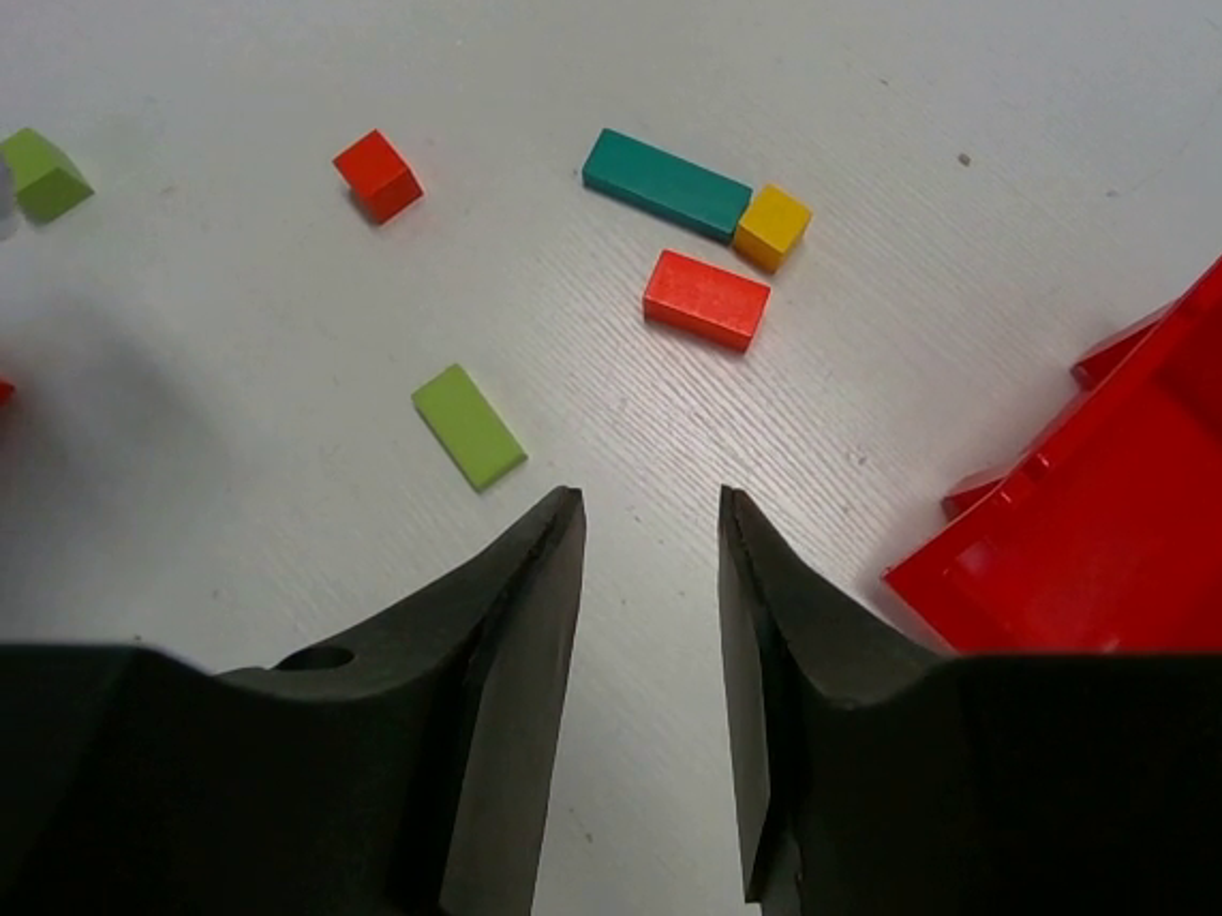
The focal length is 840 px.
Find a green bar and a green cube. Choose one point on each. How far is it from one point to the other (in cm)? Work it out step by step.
Green bar: pixel (625, 168), depth ≈ 38.3 cm
Green cube: pixel (50, 187), depth ≈ 36.6 cm
Difference across the image ≈ 25.4 cm
Depth difference = 38.3 - 36.6 = 1.7 cm
Distance = sqrt(difference across the image^2 + depth difference^2) = sqrt(25.4^2 + 1.7^2) = 25.5 cm
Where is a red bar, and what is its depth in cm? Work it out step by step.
Location: (692, 296)
Edge pixels: (648, 281), (759, 320)
Apparent size = sqrt((759 - 648)^2 + (320 - 281)^2) = 118 px
True size ≈ 5.0 cm
Distance from the camera = focal length * true size / apparent size = 840 * 5.0 / 118 = 35.6 cm
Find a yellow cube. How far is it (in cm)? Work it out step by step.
Location: (773, 225)
Edge pixels: (749, 260), (791, 198)
Apparent size = sqrt((791 - 749)^2 + (260 - 198)^2) = 75 px
True size ≈ 3.3 cm
Distance from the camera = focal length * true size / apparent size = 840 * 3.3 / 75 = 37.0 cm
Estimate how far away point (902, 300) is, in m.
0.386
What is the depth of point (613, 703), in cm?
34.4
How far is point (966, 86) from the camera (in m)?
0.411
